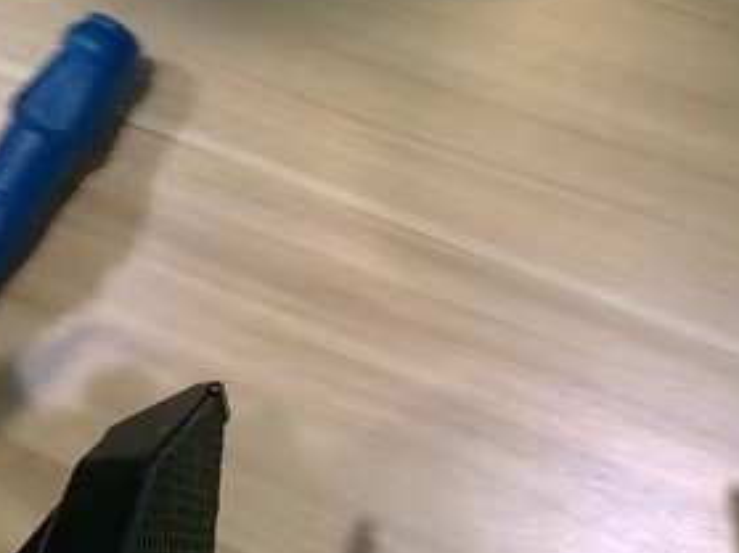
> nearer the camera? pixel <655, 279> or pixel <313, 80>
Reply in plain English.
Pixel <655, 279> sits closer.
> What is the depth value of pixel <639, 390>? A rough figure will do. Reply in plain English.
About 21 cm from the camera.
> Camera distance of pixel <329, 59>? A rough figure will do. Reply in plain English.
25 cm, roughly.
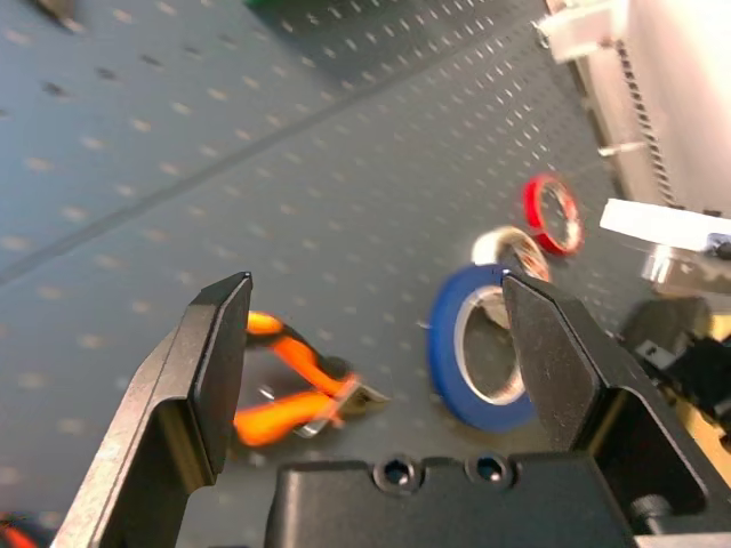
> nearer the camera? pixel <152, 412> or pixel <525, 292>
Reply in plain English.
Pixel <152, 412> sits closer.
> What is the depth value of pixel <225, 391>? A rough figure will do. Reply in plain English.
About 10 cm from the camera.
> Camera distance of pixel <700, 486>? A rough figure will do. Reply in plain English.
6 cm, roughly.
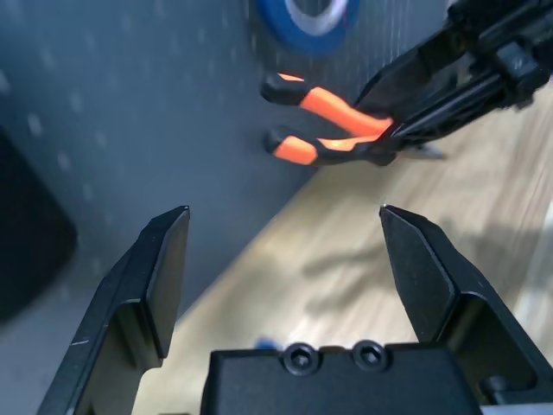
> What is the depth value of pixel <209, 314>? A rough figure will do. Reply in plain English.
About 32 cm from the camera.
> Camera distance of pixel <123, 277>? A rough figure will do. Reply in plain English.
8 cm, roughly.
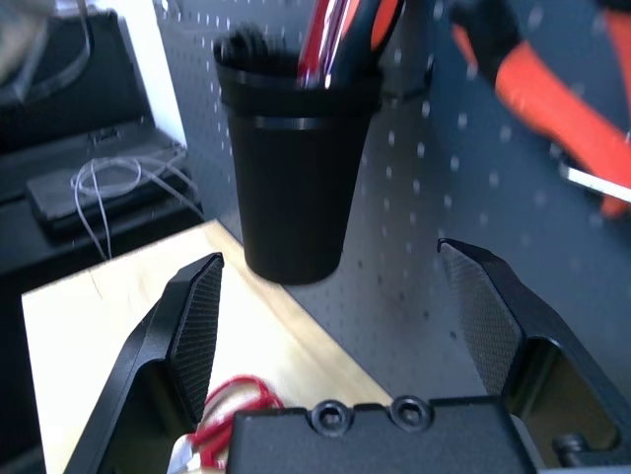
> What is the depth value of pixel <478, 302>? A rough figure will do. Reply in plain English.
About 10 cm from the camera.
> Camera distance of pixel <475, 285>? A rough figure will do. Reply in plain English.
10 cm, roughly.
